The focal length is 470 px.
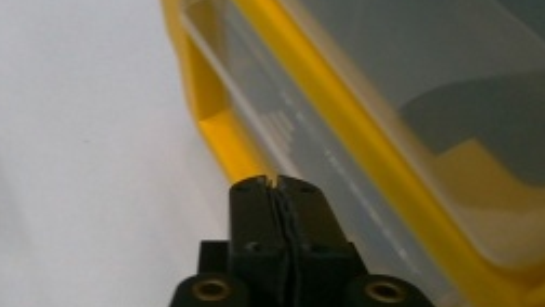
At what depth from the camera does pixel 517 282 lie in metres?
0.071

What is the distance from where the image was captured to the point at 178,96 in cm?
24.8

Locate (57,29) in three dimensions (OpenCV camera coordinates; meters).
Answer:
(-0.126, -0.073, 0.267)

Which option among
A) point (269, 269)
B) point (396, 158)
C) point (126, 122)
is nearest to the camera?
point (269, 269)

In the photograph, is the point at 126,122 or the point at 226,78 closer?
the point at 226,78

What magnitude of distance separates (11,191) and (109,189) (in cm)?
4.8

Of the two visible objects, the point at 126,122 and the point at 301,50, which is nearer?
the point at 301,50

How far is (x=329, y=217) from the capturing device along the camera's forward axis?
90 mm

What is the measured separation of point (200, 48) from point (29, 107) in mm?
127

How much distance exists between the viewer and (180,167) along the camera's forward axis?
0.748 ft

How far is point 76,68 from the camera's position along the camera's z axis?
10.00 inches

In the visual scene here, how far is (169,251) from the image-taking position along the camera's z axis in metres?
0.207

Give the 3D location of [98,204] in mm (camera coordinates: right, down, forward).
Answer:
(-83, 24, 216)

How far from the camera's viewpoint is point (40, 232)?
0.680 feet

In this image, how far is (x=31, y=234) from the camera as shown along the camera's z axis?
207 mm

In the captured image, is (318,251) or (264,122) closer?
(318,251)

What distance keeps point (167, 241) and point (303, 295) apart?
144 millimetres

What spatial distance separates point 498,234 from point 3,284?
19.8cm

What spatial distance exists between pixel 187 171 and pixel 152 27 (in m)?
0.097

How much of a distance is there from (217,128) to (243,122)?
0.045 feet

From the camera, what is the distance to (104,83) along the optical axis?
0.820 feet

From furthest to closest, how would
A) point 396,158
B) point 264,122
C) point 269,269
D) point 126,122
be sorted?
1. point 126,122
2. point 264,122
3. point 396,158
4. point 269,269

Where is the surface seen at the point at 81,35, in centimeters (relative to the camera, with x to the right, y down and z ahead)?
(-11.1, -6.8, 26.5)
